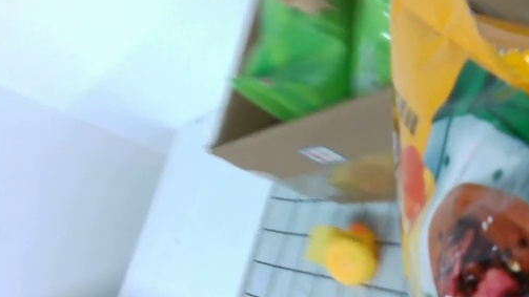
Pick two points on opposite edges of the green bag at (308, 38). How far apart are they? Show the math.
Real span ≈ 7.8 cm
Edge pixels: (260, 25), (349, 50)
Span in pixels = √((349 - 260)² + (50 - 25)²) = 92 px
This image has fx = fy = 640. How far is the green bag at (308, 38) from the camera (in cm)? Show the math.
Depth = focal length × real span / span in pixels = 640 × 7.8 / 92 = 54.3 cm
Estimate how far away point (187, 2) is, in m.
0.773
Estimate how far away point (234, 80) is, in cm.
51.0
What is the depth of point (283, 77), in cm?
49.6
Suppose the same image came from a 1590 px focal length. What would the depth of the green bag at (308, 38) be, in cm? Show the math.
Depth = focal length × real span / span in pixels = 1590 × 7.8 / 92 = 134.8 cm
